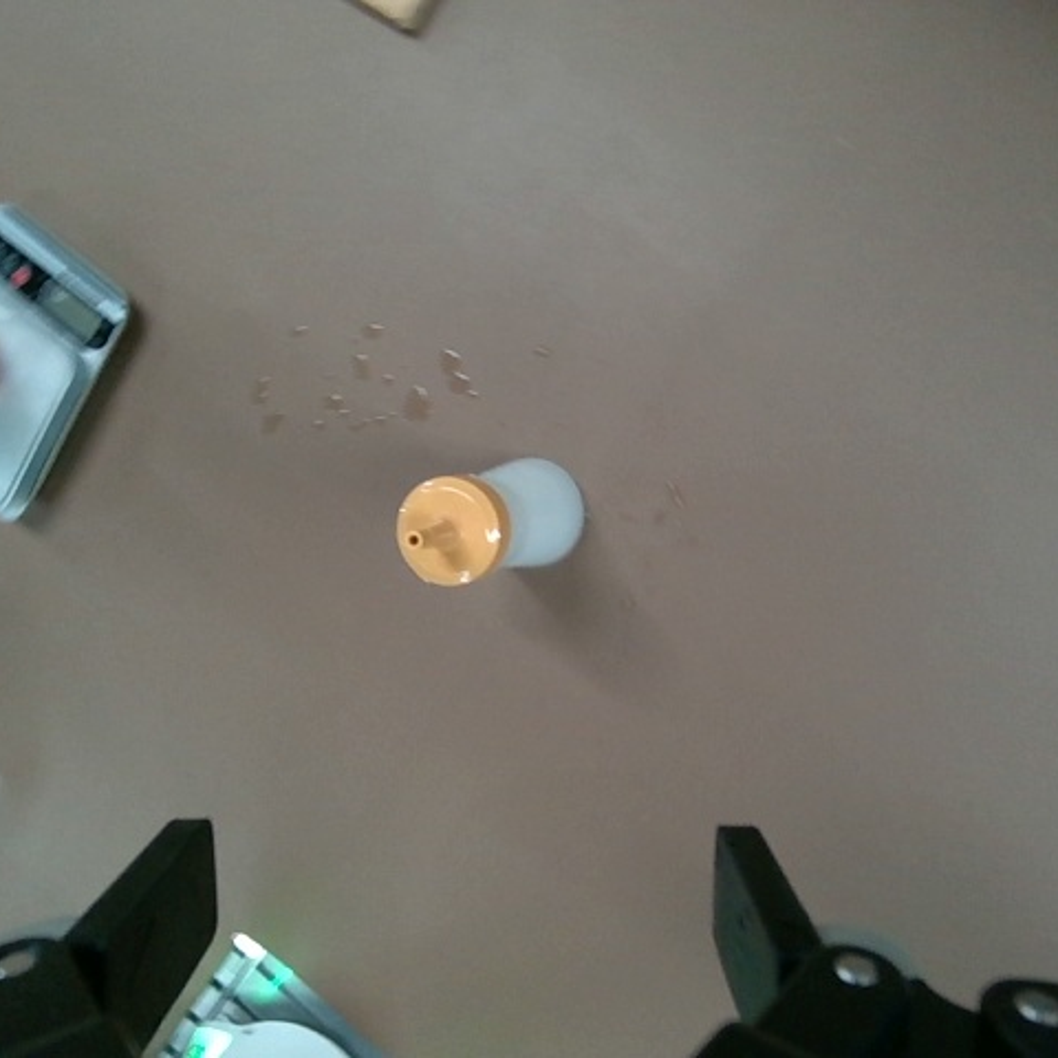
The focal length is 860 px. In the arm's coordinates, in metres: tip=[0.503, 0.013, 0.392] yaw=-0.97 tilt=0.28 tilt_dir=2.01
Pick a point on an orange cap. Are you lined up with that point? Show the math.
Orange cap: pixel (450, 527)
Where the gripper would land: (672, 581)
Offset right in the picture ≈ -0.088 m
Offset up in the picture ≈ 0.046 m
Picture right, in the arm's axes = (cos(yaw), sin(yaw)) = (cos(-0.97), sin(-0.97)) = (0.565, -0.825)
Picture up, in the arm's axes = (-sin(yaw), cos(yaw)) = (0.825, 0.565)
Move = offset right × picture right + offset up × picture up = -0.088 × (0.565, -0.825) + 0.046 × (0.825, 0.565) = (-0.012, 0.099) m
Goal = tip + move = (0.503, 0.013) + (-0.012, 0.099) = (0.491, 0.112) m
Length of the move = √((-0.012)² + 0.099²) = 0.100 m
Lined up (within 0.02 m)? 0.100 ≥ 0.02, so no
